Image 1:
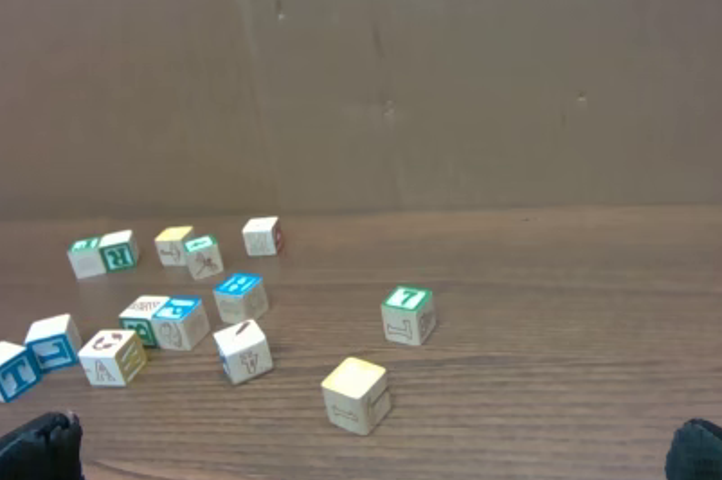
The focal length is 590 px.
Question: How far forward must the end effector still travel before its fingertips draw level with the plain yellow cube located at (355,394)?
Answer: 20.0 centimetres.

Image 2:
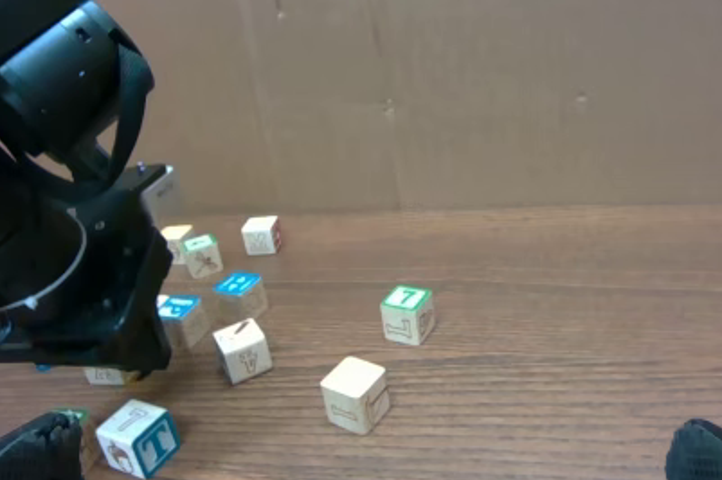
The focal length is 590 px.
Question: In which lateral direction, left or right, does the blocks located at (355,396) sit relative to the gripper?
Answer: Left.

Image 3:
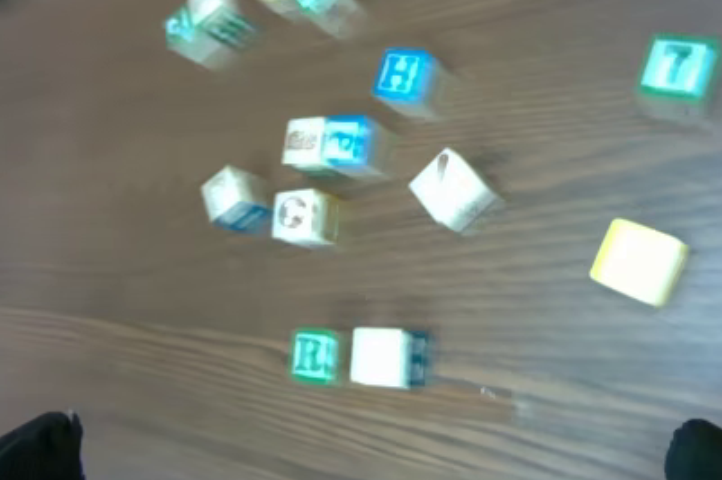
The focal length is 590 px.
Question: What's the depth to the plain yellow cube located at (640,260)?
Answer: 25.2 centimetres.

